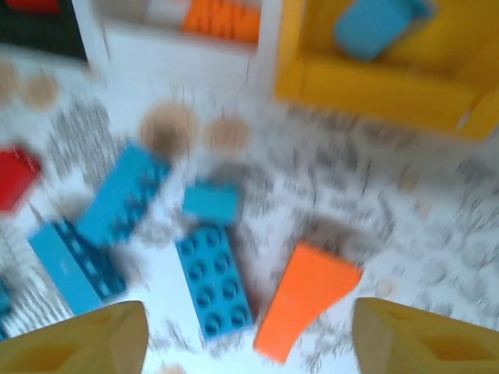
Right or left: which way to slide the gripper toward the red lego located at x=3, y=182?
In the photo, the red lego located at x=3, y=182 is found to the left of the gripper.
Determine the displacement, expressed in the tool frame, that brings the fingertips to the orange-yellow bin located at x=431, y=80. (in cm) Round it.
Measured from the fingertips in the gripper frame, the orange-yellow bin located at x=431, y=80 lies 10 centimeters to the right, 4 centimeters up and 12 centimeters forward.
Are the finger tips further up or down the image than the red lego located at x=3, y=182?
The finger tips are further down in the image.
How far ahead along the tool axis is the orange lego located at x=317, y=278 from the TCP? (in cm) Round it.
The gripper's remaining advance to be level with the orange lego located at x=317, y=278 is 8 centimeters.
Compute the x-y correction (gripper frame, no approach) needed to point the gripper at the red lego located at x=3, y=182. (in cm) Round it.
To center the red lego located at x=3, y=182 on the tool axis, the gripper moves 17 centimeters to the left and 3 centimeters down.
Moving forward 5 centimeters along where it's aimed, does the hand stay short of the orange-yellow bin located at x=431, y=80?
yep
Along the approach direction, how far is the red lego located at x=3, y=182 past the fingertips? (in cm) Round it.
Along the gripper's pointing direction, the red lego located at x=3, y=182 lies ahead of the fingertips by 15 centimeters.
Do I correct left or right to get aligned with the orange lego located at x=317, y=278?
Relative to my fingers, the orange lego located at x=317, y=278 is on my right.
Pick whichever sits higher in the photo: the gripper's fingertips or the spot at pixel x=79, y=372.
The gripper's fingertips are higher in the photo.
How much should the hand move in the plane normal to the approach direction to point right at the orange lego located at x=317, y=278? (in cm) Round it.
To center the orange lego located at x=317, y=278 on the tool axis, the gripper moves 4 centimeters to the right and 6 centimeters down.
